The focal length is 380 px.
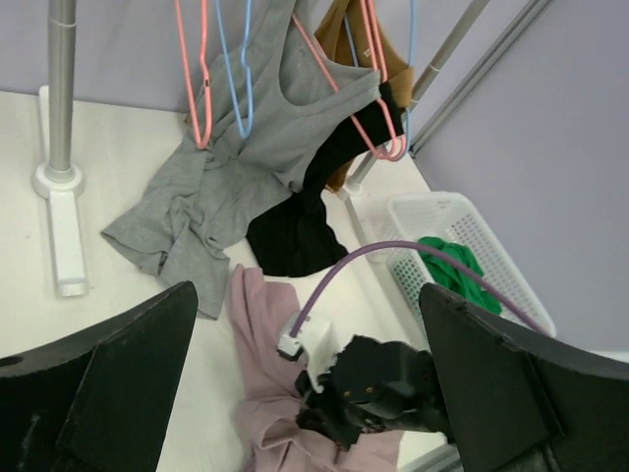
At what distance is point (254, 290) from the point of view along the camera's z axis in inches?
22.44

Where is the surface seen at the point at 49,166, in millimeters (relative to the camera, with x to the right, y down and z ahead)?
(-360, -99, 512)

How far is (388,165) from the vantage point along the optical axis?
38.79 inches

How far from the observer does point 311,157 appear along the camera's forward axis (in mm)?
548

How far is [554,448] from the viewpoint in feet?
0.226

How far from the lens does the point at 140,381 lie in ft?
0.321

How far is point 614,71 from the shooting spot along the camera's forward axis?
73.4 cm

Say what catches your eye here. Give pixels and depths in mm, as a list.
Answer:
- table [147,364]: 102 mm

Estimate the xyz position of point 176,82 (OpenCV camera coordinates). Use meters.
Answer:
(-0.254, -0.287, 0.693)

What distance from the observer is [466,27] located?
1.808 feet

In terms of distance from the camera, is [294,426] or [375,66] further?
[294,426]

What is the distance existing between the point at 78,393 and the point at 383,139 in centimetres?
41.0

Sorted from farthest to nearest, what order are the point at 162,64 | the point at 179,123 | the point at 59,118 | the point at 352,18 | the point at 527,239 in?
the point at 527,239 → the point at 179,123 → the point at 162,64 → the point at 352,18 → the point at 59,118

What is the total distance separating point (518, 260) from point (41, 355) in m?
0.999

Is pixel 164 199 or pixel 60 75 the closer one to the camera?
pixel 60 75

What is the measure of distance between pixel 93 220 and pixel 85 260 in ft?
0.225

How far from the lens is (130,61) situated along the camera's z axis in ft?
2.070

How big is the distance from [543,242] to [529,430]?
92.1 cm
